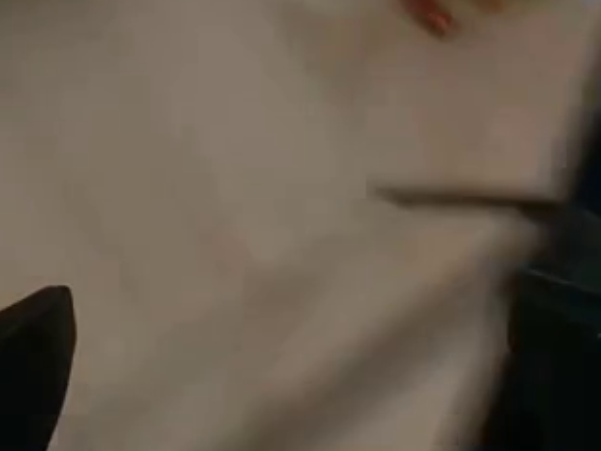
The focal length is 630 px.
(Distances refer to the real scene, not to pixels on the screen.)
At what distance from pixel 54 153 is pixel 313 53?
0.140 m

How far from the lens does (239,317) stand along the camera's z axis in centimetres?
31.7

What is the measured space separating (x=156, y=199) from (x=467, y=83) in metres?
0.224

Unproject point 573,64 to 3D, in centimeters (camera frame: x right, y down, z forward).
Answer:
(18.6, -11.1, 44.1)

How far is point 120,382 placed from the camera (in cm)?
29.4

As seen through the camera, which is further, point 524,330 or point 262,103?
point 262,103

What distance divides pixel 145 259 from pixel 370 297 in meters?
0.152

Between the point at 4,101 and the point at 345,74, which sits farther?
the point at 345,74

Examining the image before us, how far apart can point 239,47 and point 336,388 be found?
206mm

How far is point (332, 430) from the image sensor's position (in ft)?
1.244

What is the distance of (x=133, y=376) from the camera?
0.973 feet

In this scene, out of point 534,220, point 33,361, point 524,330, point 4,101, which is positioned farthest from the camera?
point 534,220

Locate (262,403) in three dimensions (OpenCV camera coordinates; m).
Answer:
(-0.022, 0.102, 0.360)

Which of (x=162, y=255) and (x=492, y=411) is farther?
(x=492, y=411)

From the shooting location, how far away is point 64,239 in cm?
28.2

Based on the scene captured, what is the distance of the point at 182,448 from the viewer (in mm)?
343

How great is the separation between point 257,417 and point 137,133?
0.575 feet

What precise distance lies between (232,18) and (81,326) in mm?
168

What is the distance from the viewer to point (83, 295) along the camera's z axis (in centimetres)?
28.6

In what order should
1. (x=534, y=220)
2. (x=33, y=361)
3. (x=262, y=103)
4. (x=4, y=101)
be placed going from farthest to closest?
(x=534, y=220) > (x=262, y=103) > (x=4, y=101) > (x=33, y=361)

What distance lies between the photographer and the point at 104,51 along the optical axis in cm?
28.7

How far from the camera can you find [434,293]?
407 mm

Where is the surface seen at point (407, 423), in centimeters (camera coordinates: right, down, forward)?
(6.6, 12.4, 40.0)
